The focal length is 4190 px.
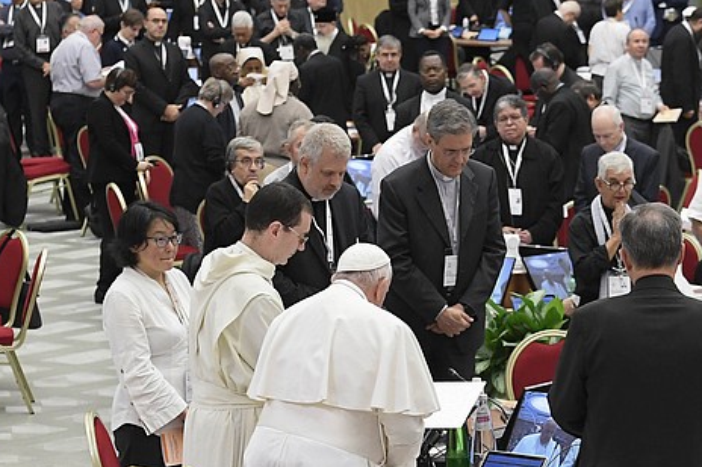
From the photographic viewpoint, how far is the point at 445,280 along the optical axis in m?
16.6

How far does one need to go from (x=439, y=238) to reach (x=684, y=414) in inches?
224

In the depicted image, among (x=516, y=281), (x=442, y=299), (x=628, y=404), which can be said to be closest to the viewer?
(x=628, y=404)

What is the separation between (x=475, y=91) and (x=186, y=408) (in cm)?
1147

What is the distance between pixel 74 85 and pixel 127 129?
12.6ft

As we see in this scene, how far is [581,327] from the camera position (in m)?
11.1

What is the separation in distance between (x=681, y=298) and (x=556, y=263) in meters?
8.73

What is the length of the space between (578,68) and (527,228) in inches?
465

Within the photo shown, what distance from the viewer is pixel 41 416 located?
69.1 feet

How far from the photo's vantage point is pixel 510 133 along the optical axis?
20.2 metres

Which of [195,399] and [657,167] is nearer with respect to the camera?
[195,399]

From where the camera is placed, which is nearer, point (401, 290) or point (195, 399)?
point (195, 399)

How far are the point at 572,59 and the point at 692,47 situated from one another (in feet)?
10.8

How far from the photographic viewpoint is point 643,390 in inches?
429

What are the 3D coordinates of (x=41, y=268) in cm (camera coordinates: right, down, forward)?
(-156, 18, 2121)

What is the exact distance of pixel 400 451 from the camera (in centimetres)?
1141

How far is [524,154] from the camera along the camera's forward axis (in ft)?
66.8

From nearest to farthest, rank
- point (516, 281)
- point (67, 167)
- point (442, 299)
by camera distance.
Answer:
point (442, 299) < point (516, 281) < point (67, 167)

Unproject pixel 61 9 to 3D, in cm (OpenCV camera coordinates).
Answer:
(-240, -185, 3475)

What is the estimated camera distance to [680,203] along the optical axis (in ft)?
82.4

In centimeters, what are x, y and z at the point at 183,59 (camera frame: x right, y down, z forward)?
(-121, -126, 3031)

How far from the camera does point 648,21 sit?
38.1 m

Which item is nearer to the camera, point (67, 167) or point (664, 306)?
point (664, 306)
